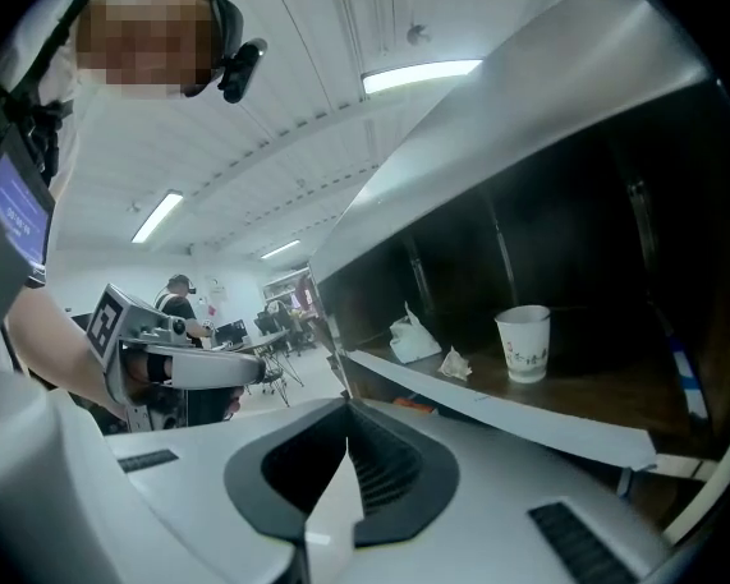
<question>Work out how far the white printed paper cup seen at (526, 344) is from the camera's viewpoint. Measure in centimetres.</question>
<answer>18.6 centimetres</answer>
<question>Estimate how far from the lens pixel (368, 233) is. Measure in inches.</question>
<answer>10.4 inches</answer>
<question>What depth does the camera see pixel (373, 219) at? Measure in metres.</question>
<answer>0.244 metres</answer>
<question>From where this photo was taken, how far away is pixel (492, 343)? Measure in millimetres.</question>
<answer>337 millimetres</answer>
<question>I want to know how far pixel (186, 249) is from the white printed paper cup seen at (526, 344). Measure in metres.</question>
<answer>4.539 metres</answer>
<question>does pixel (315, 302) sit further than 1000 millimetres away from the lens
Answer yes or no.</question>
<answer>no</answer>
